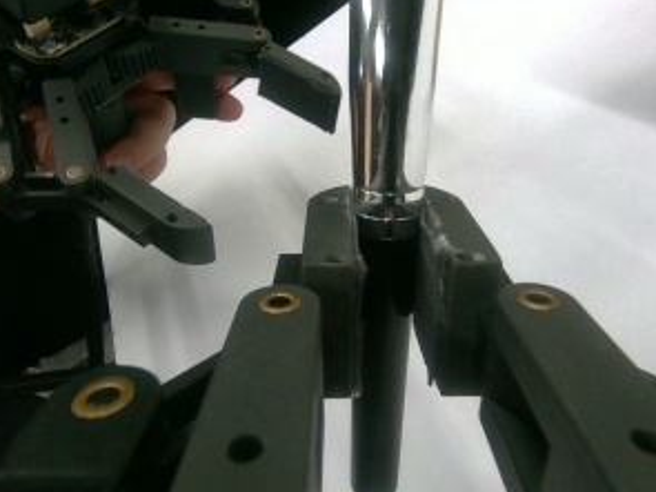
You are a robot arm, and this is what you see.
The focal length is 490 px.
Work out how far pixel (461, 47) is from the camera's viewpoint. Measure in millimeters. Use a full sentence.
Relative to the camera, pixel (461, 47) sits at a depth of 314 mm.

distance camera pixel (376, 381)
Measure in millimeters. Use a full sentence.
The camera is separated from pixel (376, 381) by 95 mm.

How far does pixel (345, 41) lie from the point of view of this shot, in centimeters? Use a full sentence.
From the viewpoint of this photo, pixel (345, 41) is 40.5 cm away.

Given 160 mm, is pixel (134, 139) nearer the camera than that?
no

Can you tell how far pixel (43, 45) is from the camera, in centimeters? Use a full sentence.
In this image, the depth of pixel (43, 45) is roughly 17.6 cm.

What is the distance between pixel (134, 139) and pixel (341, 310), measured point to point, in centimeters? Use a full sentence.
Measured point to point, pixel (134, 139) and pixel (341, 310) are 18.6 cm apart.

